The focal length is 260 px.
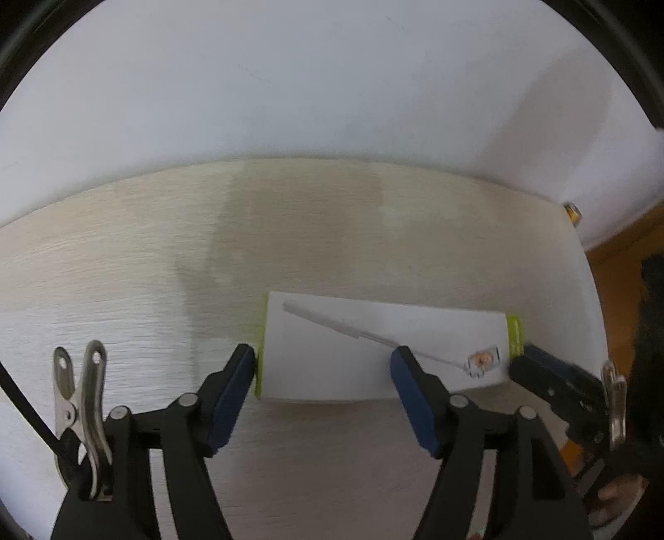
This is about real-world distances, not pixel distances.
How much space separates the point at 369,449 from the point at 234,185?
0.810 feet

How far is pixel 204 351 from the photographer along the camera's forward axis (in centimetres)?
15.8

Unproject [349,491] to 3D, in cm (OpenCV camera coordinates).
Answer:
(2.0, 15.6, 14.3)

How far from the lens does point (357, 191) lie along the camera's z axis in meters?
0.235

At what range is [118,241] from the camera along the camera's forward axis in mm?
167

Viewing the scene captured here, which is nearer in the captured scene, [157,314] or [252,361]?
[252,361]

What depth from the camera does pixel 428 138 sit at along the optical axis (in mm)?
221

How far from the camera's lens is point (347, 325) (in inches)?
5.11

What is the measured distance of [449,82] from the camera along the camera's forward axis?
0.150 meters

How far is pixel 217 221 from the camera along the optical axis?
7.61 inches

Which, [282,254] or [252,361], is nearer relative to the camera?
[252,361]

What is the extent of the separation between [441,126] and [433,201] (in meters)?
0.086

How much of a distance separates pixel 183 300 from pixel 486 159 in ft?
1.207

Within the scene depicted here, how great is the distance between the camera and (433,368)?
13.3cm

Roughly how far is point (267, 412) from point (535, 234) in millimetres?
448

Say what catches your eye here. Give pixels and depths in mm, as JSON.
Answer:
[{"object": "pale wood-grain worktop", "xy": [166, 258], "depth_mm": 173}, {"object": "white wall", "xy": [291, 83], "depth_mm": 149}]

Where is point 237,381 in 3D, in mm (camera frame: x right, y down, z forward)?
(-35, 41, 95)

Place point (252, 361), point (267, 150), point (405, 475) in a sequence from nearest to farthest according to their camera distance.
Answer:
point (252, 361), point (405, 475), point (267, 150)
